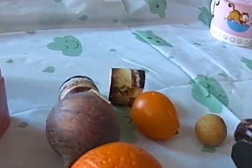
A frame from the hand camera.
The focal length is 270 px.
Question: Please check if the tan round fruit at (x=210, y=129)'s width goes beyond 1 centimetre.
A: No
B: Yes
Answer: B

Question: please estimate depth for the purple root-like fruit at (x=81, y=128)
A: 7.9 centimetres
B: 15.9 centimetres
Answer: B

